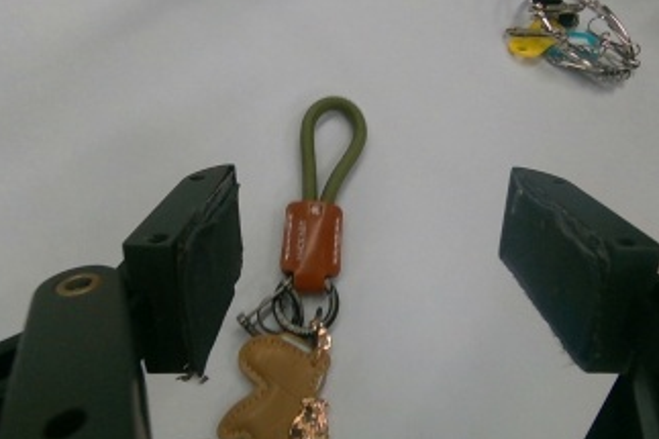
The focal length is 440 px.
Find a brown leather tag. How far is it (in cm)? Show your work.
Position in the image: (313, 217)
Opposite edges: (308, 293), (313, 201)
Apparent size = √((313 - 308)² + (293 - 201)²) = 92 px
True size ≈ 4.0 cm
Distance = focal length × true size / apparent size = 440 × 4.0 / 92 = 19.1 cm
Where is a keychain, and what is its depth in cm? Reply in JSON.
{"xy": [276, 419], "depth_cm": 16.2}
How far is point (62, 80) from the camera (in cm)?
21.5
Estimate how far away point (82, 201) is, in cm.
19.1
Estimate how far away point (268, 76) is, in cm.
23.9
